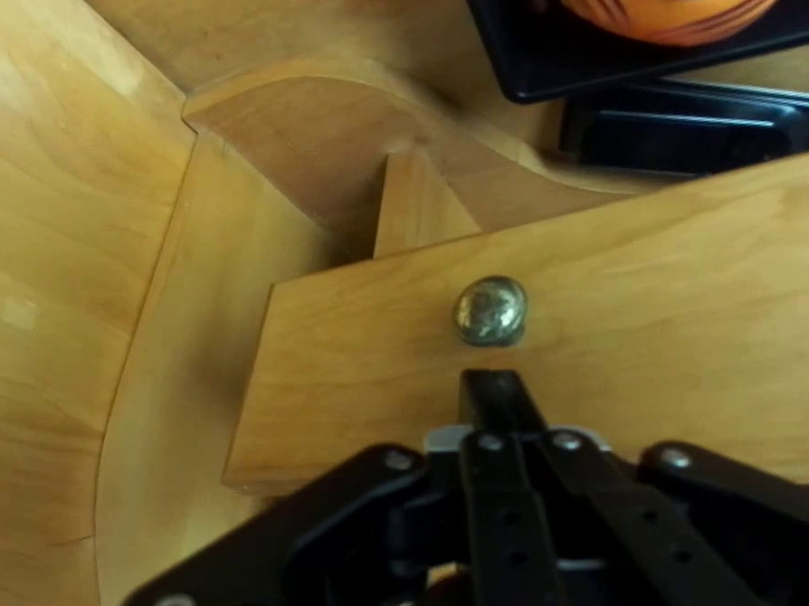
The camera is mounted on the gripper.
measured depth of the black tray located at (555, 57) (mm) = 285
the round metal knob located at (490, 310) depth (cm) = 19
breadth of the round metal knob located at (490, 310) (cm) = 2
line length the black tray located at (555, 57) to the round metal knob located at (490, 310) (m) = 0.15
